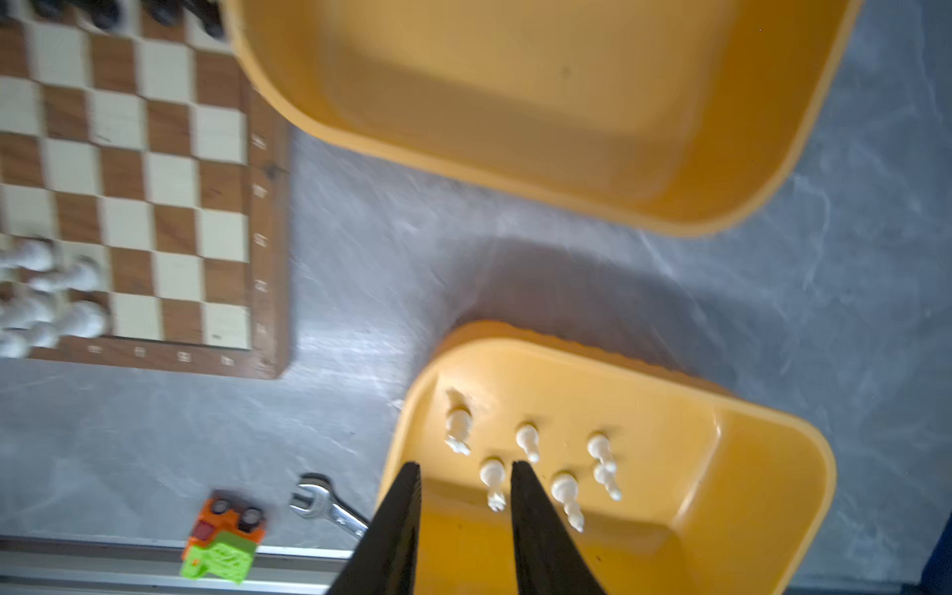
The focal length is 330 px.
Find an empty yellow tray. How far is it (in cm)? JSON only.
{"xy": [514, 103], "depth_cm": 19.3}
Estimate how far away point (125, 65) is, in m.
0.170
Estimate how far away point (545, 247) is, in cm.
21.6
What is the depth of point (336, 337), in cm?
22.2
